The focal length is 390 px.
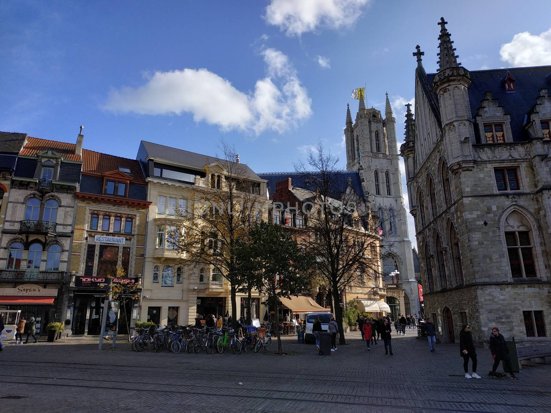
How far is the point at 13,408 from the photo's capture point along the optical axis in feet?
24.9

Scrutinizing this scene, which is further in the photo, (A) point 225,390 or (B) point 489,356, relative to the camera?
(B) point 489,356

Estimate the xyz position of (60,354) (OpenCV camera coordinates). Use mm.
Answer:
(-9850, 6769, 18053)

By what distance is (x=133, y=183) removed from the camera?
115ft

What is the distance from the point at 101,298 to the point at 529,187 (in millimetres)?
30751

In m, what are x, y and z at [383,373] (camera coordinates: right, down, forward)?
(3.53, 5.46, 12.88)

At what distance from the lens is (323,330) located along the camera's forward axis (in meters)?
26.5

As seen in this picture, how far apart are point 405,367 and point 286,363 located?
14.6 feet

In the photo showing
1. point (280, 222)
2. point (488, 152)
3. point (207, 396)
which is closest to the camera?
point (207, 396)

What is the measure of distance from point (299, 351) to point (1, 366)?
12890 millimetres

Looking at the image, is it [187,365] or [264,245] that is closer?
[187,365]

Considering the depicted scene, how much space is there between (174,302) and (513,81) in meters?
31.4

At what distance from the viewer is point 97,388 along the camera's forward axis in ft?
32.0

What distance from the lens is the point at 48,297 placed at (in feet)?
94.9

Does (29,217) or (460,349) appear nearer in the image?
(460,349)

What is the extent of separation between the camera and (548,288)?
68.1ft

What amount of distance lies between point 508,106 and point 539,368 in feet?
60.0

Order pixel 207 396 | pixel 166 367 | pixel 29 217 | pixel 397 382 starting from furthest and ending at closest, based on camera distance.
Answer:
1. pixel 29 217
2. pixel 166 367
3. pixel 397 382
4. pixel 207 396

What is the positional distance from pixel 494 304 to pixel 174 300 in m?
24.6

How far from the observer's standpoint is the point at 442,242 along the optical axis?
88.1 feet

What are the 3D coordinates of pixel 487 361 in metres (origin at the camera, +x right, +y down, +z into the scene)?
(8.37, 6.13, 15.61)

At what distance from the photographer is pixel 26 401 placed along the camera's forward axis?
8.21m

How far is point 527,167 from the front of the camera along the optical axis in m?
22.8
